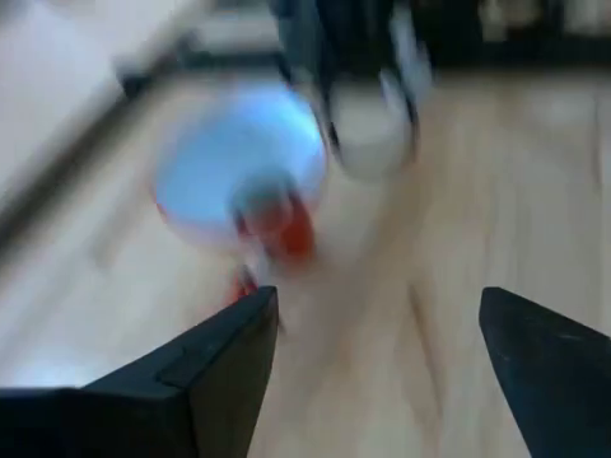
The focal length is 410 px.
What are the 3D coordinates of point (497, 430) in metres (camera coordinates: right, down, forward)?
(0.125, 0.132, 0.256)

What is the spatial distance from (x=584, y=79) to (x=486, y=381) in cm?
36.7

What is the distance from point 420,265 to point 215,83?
1.523 feet

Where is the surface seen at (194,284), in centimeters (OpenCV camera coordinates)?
(-10.7, 5.4, 41.1)

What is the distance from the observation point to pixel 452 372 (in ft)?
0.944

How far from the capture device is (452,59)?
490 mm

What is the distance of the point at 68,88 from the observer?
795mm

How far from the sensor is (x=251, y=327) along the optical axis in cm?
8.3

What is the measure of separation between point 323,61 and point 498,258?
21.2 cm

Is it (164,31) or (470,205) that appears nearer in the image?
(470,205)

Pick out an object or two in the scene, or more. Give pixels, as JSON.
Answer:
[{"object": "shade", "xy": [238, 166]}]

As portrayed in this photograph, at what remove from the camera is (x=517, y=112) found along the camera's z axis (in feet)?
1.415

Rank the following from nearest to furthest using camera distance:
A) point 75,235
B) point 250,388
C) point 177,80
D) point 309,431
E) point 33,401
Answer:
point 33,401 < point 250,388 < point 309,431 < point 75,235 < point 177,80

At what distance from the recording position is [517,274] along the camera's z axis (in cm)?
31.9

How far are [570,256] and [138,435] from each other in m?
0.355

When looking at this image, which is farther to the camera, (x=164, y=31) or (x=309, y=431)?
(x=164, y=31)

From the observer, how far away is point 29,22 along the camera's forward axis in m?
1.138

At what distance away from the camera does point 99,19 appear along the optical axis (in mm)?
998
